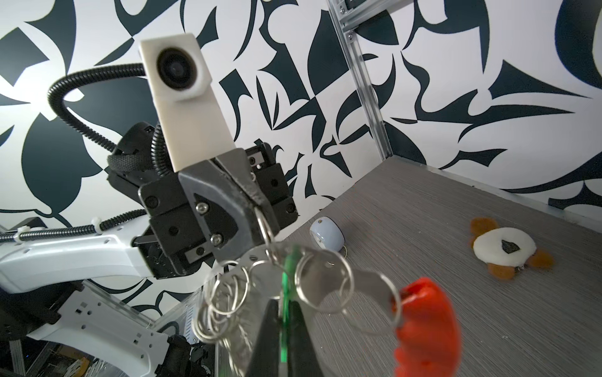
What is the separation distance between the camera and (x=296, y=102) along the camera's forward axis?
636 mm

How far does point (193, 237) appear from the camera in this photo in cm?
14.9

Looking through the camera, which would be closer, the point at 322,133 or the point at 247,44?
the point at 247,44

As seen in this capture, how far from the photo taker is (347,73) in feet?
2.128

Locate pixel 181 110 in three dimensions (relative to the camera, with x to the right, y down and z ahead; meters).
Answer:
(-0.068, -0.049, 0.136)

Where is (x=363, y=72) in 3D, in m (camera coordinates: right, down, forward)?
(0.229, -0.336, 0.634)

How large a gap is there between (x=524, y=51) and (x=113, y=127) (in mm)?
822

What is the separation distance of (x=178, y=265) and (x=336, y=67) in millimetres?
665

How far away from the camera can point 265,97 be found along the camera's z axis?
60.7 centimetres

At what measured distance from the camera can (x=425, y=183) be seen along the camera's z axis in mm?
556

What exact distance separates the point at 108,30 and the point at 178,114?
54.5 cm

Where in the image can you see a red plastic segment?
[426, 326]

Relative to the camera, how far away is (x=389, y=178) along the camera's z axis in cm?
64.3

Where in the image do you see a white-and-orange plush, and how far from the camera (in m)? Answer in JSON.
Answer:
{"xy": [503, 251], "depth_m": 0.334}

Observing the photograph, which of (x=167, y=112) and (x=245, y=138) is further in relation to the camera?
(x=245, y=138)

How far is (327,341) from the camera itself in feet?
1.351

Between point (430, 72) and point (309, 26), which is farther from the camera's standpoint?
point (309, 26)

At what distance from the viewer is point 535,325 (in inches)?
11.29

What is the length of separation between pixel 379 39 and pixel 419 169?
0.342 m

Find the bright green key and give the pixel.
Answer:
(286,280)
